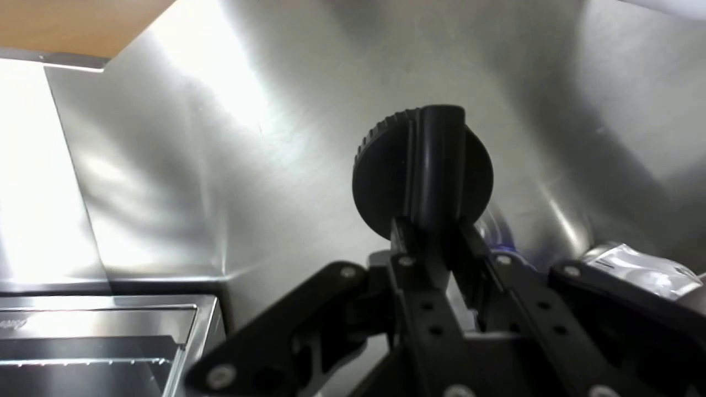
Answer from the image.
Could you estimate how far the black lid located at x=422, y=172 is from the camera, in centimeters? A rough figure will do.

16 cm.

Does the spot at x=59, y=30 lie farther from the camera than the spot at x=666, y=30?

Yes.

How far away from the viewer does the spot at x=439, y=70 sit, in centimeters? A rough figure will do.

43 cm.

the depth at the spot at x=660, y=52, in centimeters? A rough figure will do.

43 cm.

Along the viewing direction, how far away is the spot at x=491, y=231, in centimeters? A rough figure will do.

57 cm.

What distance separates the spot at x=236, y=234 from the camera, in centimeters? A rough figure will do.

55 cm.

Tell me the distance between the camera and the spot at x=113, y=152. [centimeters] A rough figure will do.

46 cm.

